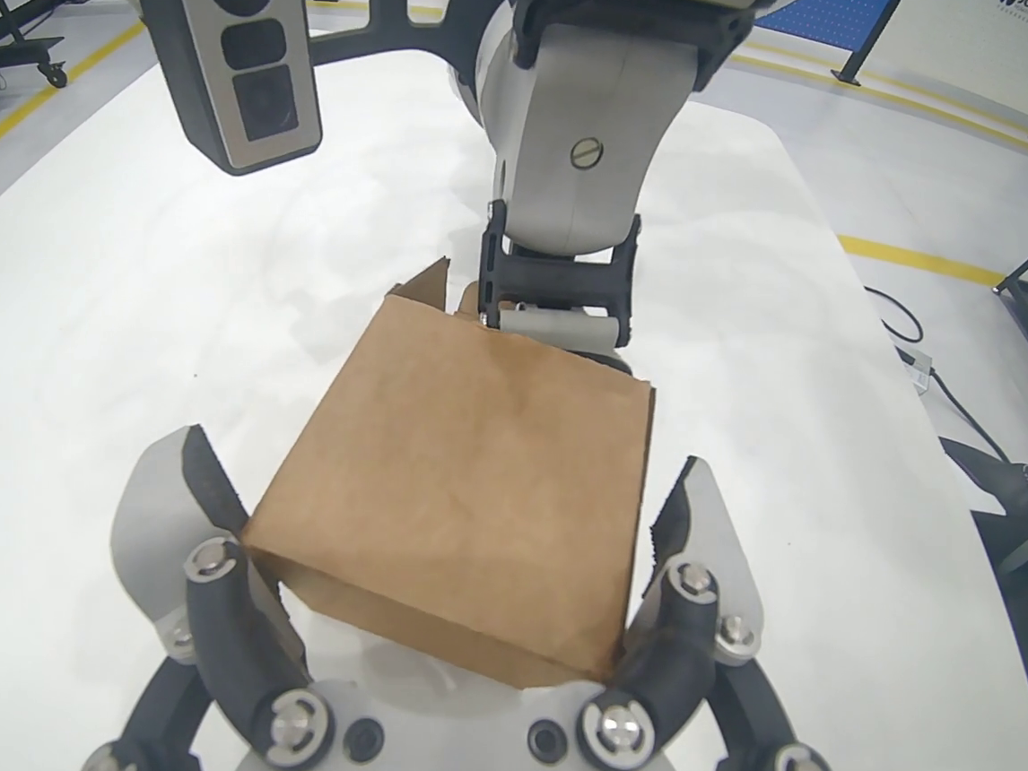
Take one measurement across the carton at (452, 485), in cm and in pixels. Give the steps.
True size ≈ 8.2 cm
Edge pixels: (304, 429), (631, 553)
Size in the image = √((631 - 304)² + (553 - 429)²) = 350 px
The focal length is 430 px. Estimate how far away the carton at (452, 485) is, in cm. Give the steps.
Distance from the camera = focal length · true size / size in the image = 430 · 8.2 / 350 = 10.1 cm
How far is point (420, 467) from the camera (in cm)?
9.9
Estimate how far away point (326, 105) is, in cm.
33.5
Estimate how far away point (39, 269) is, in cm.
22.2
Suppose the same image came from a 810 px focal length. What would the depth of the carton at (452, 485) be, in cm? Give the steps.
Distance from the camera = focal length · true size / size in the image = 810 · 8.2 / 350 = 19.0 cm
